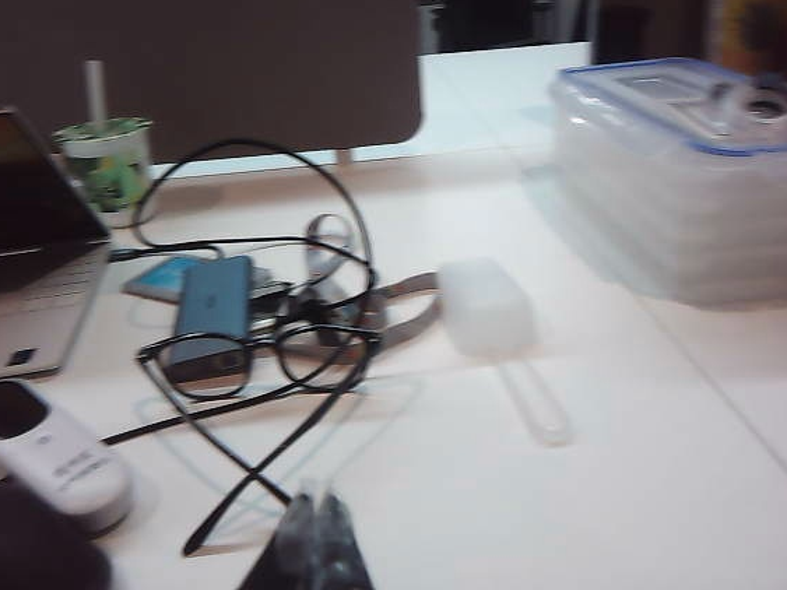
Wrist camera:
the white remote-like gadget at (x=44, y=442) forward offset from fingertips along the gripper's axis - 161 mm
the white remote-like gadget at (x=44, y=442) left-right offset relative to the gripper - Left 162 mm
